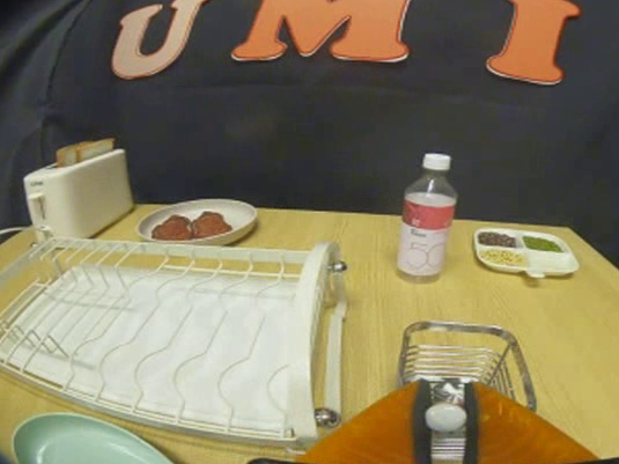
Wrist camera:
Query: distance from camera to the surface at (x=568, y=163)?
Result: approximately 62.4 cm
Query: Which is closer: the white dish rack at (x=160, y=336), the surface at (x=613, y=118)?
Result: the white dish rack at (x=160, y=336)
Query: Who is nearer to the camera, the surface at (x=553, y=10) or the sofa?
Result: There isn't a sofa in this view.
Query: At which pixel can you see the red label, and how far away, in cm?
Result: (x=426, y=220), 40.7 cm
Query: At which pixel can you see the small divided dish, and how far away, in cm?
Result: (x=527, y=250), 48.3 cm
